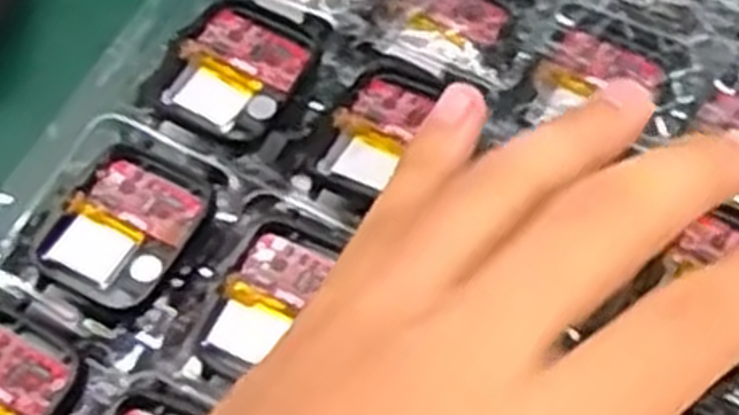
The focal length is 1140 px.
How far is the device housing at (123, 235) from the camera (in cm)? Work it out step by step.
Endpoints: (169, 164), (76, 303)
Actual size ≈ 4.4 cm
Size in pixels = sqrt((169 - 76)^2 + (303 - 164)^2) = 167 px
Distance from the camera = focal length * actual size / size in pixels = 1140 * 4.4 / 167 = 30.0 cm
